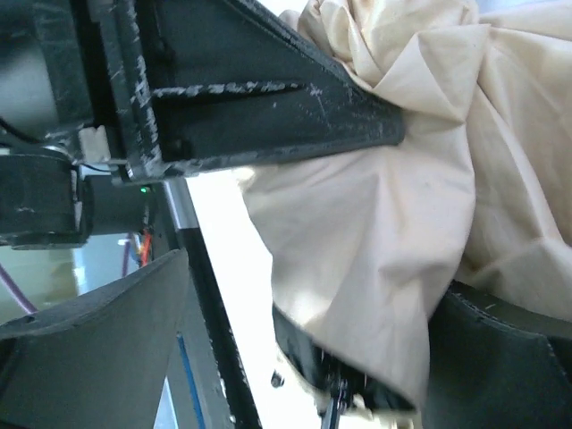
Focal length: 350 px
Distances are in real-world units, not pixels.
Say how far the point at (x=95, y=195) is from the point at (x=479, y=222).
Approx. 34.1 cm.
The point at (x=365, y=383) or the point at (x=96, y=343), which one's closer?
The point at (x=96, y=343).
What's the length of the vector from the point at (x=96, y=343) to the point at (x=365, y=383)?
Approx. 7.9 cm.
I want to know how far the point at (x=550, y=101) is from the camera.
Approx. 10.6 cm.
